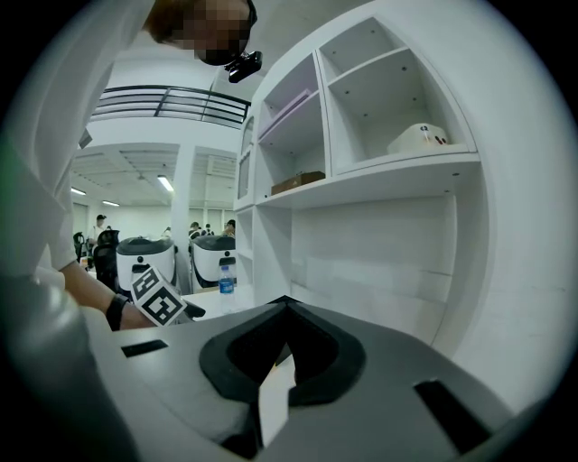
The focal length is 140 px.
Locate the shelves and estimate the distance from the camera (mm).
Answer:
[398,180], 232 mm

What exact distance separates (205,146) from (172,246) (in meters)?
1.526

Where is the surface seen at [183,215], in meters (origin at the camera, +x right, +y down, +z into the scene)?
(-1.410, -0.210, 1.534)

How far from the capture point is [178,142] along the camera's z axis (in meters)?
1.396

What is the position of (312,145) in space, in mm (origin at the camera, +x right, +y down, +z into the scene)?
(112, -433, 620)

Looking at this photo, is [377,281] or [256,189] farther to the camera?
[256,189]

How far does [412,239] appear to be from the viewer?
0.347 m

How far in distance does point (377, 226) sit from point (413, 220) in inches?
4.85

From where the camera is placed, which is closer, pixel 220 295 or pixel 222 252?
pixel 220 295

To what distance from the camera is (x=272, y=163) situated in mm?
657

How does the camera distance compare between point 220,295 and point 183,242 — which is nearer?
point 220,295

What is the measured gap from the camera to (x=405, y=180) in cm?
22.9

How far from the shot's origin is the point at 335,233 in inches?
23.17

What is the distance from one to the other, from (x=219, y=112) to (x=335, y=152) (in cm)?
291.0

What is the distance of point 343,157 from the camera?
31.0 cm

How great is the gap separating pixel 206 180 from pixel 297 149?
3.049m

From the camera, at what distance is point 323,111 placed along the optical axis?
302 mm

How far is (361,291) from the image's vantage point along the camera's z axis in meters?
0.476
